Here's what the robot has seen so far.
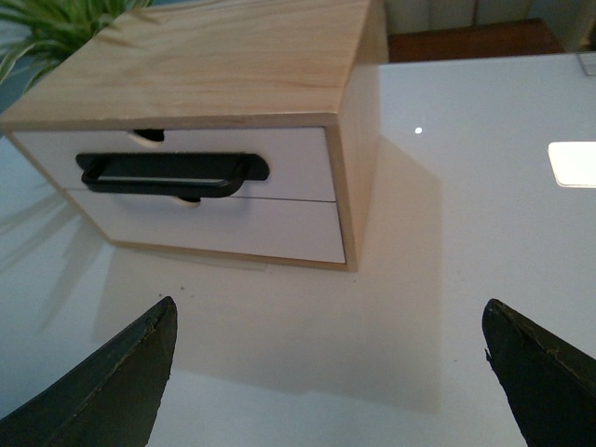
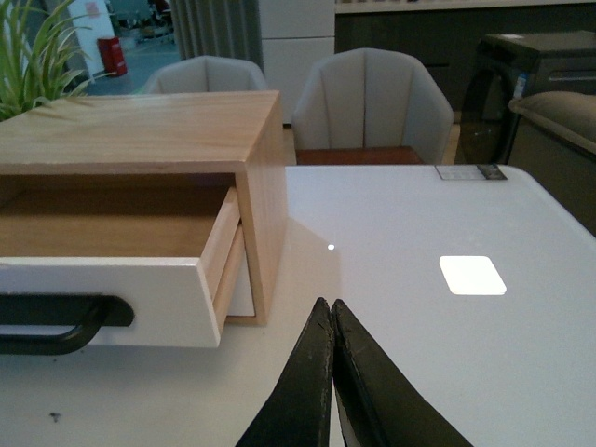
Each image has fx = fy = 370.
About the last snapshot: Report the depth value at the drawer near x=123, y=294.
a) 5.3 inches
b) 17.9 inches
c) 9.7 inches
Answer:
c
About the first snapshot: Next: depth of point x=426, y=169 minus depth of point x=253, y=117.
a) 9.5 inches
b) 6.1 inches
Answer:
a
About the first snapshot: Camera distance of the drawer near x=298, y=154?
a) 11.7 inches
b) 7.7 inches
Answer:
a
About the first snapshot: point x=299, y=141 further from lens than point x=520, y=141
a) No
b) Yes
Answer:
a
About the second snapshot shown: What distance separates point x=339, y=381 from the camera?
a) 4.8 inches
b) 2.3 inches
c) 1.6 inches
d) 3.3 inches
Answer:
d
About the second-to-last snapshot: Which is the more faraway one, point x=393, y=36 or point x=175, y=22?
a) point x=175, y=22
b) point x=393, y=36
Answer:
b
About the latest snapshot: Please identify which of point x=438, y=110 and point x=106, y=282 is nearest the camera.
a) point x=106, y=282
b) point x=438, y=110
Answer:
a
